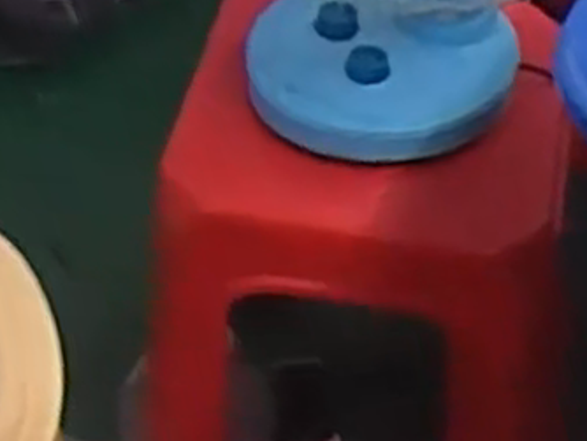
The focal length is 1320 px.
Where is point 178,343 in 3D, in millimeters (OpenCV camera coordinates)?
(-97, 104, 1118)

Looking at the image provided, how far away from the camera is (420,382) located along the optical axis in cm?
140.7

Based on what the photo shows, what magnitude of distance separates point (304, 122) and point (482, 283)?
0.177 metres

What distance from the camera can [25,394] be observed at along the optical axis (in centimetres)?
33.5

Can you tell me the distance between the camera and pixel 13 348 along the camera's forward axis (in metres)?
0.334

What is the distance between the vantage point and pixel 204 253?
3.357ft

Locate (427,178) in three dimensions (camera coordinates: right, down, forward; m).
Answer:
(0.102, -0.032, 0.998)

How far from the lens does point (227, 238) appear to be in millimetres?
998

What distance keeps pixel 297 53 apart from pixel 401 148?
0.390 ft

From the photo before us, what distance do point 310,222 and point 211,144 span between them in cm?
10.4

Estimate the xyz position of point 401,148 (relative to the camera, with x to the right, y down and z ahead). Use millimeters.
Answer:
(81, -54, 996)

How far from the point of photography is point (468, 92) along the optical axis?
1021mm

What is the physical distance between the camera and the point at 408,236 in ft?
3.088

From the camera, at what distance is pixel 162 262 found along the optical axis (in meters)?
1.066

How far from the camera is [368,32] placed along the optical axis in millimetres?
1030

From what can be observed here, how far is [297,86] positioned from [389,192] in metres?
0.104
